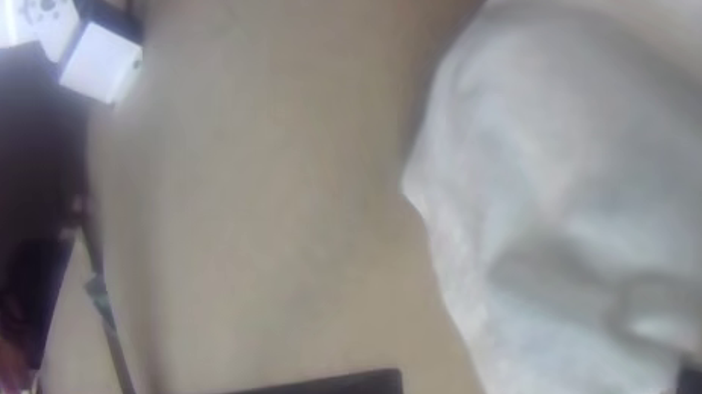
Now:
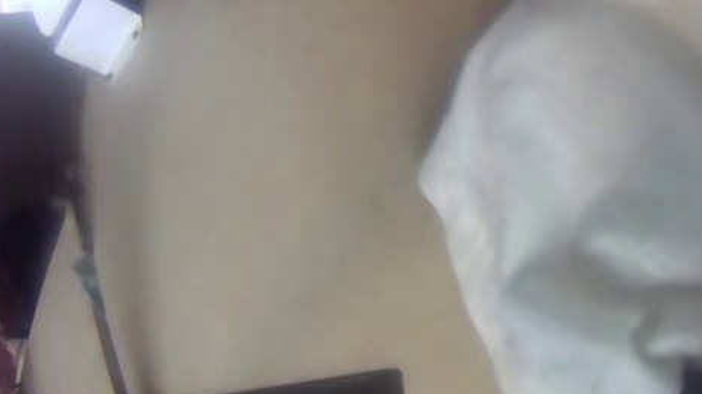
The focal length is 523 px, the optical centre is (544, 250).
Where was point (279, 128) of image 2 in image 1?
[274, 145]
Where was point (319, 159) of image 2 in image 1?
[311, 172]
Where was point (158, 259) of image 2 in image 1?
[164, 277]
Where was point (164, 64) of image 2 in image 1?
[164, 91]
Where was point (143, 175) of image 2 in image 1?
[148, 197]
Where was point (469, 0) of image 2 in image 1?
[444, 15]
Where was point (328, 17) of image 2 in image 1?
[316, 39]
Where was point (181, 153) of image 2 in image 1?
[183, 175]
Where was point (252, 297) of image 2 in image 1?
[252, 306]
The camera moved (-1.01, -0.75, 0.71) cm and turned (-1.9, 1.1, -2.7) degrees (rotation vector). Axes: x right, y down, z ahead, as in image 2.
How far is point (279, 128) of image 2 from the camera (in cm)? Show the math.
Match in image 1: (274, 145)
Lens distortion: too large to triangulate
Estimated depth ≈ 18.8 cm
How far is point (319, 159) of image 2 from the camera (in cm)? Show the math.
Match in image 1: (311, 172)
Lens distortion: too large to triangulate
Estimated depth ≈ 17.7 cm
